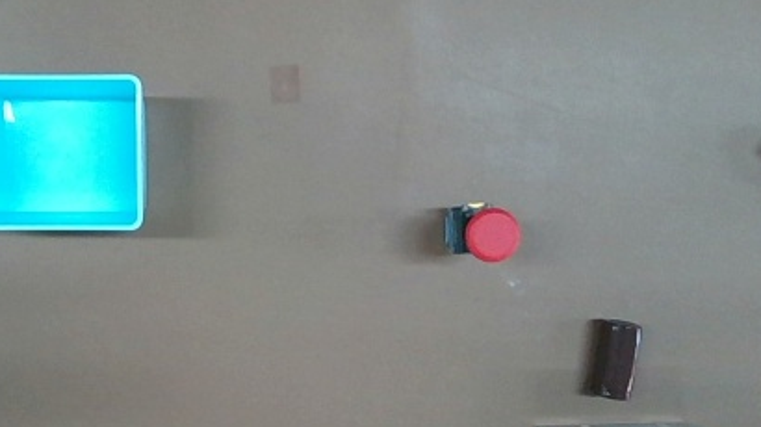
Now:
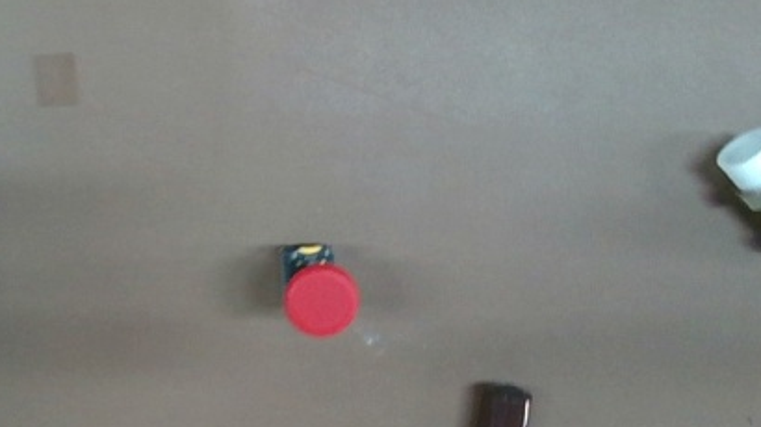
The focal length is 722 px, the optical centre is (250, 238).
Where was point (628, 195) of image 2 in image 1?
[711, 173]
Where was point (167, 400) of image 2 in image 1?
[357, 327]
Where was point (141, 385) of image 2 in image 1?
[338, 315]
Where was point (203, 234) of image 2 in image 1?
[388, 199]
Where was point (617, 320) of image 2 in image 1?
[705, 271]
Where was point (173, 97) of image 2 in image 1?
[369, 97]
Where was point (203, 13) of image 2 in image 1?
[392, 36]
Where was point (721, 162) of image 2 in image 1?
out of view
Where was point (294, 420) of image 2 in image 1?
[453, 346]
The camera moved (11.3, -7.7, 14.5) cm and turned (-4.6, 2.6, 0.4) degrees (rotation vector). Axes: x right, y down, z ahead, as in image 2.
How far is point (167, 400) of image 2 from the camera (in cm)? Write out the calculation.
In image 1: (357, 327)
Lens distortion: small
Without the rotation = (357, 327) rotated by (4.6, -2.6, -0.4) degrees = (324, 268)
Parallax in x = 324 - 167 = 157 px
Pixels from centre = 324 - 250 = 74 px
Depth = (focal length * move right - pixels from centre * move ahead) / parallax = (722 * 11.3 - 74 * 14.5) / 157 = (8158.6 - 1073) / 157 = 7085.6 / 157 = 45.1 cm
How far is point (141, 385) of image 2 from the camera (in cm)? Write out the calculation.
In image 1: (338, 315)
Lens distortion: small
Without the rotation = (338, 315) rotated by (4.6, -2.6, -0.4) degrees = (305, 256)
Parallax in x = 305 - 141 = 164 px
Pixels from centre = 305 - 250 = 55 px
Depth = (focal length * move right - pixels from centre * move ahead) / parallax = (722 * 11.3 - 55 * 14.5) / 164 = (8158.6 - 797.5) / 164 = 7361.1 / 164 = 44.9 cm
